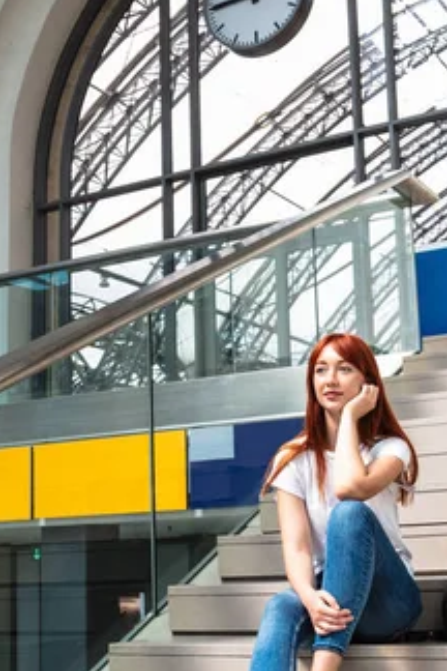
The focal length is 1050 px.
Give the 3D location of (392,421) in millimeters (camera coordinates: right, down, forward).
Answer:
(433, 221, 2661)

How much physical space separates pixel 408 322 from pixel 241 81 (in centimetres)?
416

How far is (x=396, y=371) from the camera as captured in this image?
4.78 metres

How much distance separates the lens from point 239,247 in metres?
3.74

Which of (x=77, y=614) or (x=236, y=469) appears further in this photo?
(x=236, y=469)

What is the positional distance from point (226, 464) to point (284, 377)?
1.92ft

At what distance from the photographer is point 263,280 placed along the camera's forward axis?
14.9 feet

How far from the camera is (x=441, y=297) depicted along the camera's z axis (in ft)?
25.4

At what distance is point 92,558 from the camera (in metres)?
3.64

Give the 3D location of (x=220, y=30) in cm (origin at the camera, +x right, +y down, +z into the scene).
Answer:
(-2, -246, 860)

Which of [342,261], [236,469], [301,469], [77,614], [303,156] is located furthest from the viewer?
[303,156]

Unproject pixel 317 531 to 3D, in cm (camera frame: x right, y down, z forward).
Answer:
(23, 47, 250)

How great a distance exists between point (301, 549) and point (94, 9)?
7.89 m

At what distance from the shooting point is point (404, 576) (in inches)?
93.2

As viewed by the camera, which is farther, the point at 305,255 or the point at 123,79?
the point at 123,79

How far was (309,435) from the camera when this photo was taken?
2.62 meters

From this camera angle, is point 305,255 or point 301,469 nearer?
point 301,469

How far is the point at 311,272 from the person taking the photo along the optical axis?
469 centimetres

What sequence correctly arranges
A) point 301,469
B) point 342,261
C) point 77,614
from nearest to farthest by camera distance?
1. point 301,469
2. point 77,614
3. point 342,261

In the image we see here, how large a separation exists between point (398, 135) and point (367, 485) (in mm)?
5860

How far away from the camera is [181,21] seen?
8.94 metres

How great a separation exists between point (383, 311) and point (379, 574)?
2.71 meters

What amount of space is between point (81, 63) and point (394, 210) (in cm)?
502
